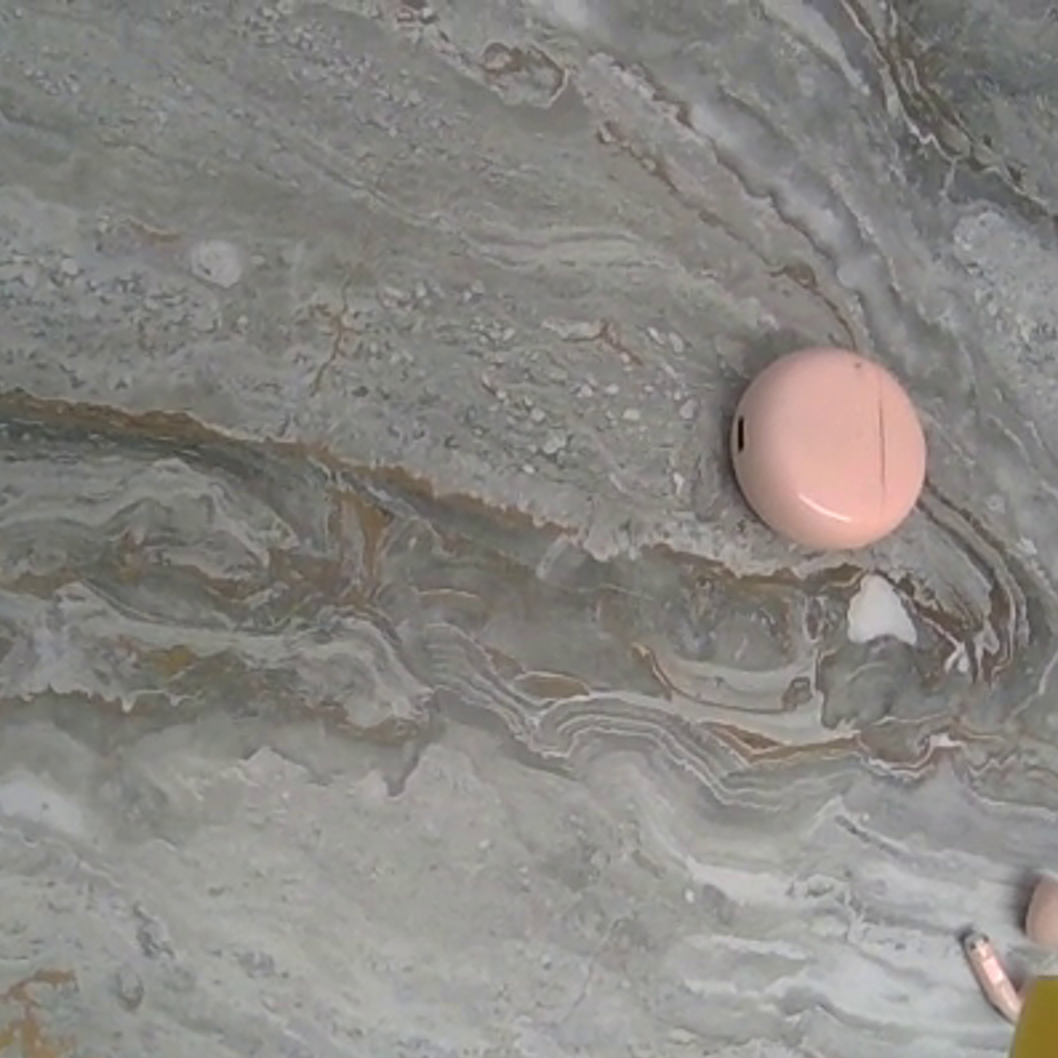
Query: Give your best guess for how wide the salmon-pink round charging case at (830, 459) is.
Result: 0.048 m.
